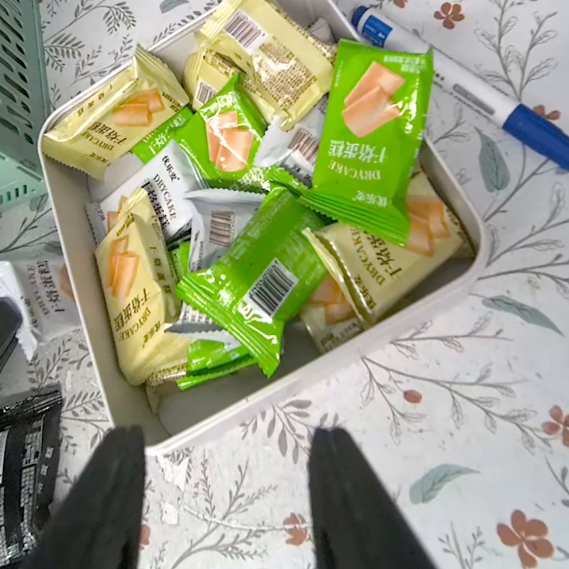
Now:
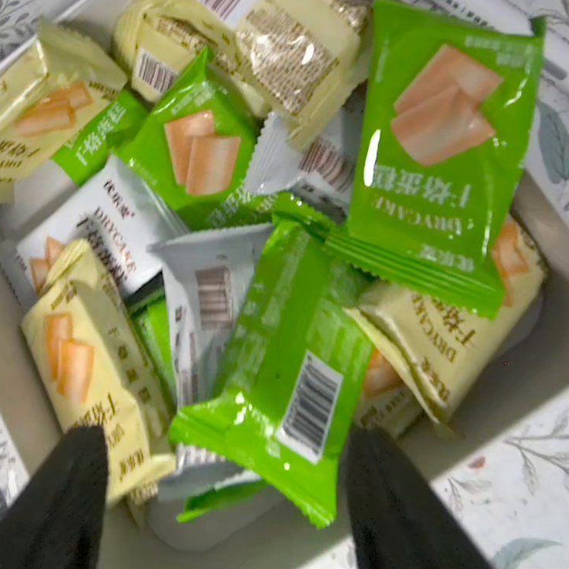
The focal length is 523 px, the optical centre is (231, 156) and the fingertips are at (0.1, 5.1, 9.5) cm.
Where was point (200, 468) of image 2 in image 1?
[193, 325]
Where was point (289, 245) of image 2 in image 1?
[276, 199]
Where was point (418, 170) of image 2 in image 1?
[356, 141]
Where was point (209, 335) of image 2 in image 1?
[214, 247]
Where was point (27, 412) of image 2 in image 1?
[90, 311]
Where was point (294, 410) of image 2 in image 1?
[259, 286]
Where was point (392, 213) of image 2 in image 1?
[340, 171]
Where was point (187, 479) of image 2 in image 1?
[183, 333]
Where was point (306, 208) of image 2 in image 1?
[292, 179]
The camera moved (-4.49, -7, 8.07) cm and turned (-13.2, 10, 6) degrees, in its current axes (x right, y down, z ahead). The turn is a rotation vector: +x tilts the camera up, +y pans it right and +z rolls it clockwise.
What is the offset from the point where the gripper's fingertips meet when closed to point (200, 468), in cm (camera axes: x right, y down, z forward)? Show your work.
Match in image 1: (193, 325)
Lens distortion: small
Corrected for the turn = (193, 325) rotated by (13.2, -10, -6) degrees = (114, 209)
Parallax in y = 209 - 468 = -259 px
Pixels from centre = 209 - 156 = 53 px
Depth = (focal length * move down - pixels from centre * move ahead) / parallax = (523 * (-7) - 53 * 8.07) / (-259) = (-3661 - 427.71) / (-259) = -4088.71 / (-259) = 15.8 cm
Right of the camera ~ -0.9 cm
Down from the camera ~ 8.8 cm
Offset = (right, down, depth) - fingertips = (-0.9, 8.8, 15.8) - (0.1, 5.1, 9.5) = (-1.0, 3.7, 6.3) cm
Between the fingers? no
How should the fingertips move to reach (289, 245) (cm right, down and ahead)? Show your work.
Match in image 1: (276, 199)
Lens distortion: small
Corrected for the turn = (276, 199) rotated by (13.2, -10, -6) degrees = (182, 78)
Parallax in y = 78 - 245 = -167 px
Pixels from centre = 78 - 156 = -78 px
Depth = (focal length * move down - pixels from centre * move ahead) / parallax = (523 * (-7) - (-78) * 8.07) / (-167) = (-3661 - (-629.46)) / (-167) = -3031.54 / (-167) = 18.2 cm
Right of the camera ~ 2.0 cm
Down from the camera ~ 2.9 cm
Offset = (right, down, depth) - fingertips = (2.0, 2.9, 18.2) - (0.1, 5.1, 9.5) = (1.9, -2.2, 8.7) cm
Between the fingers? no
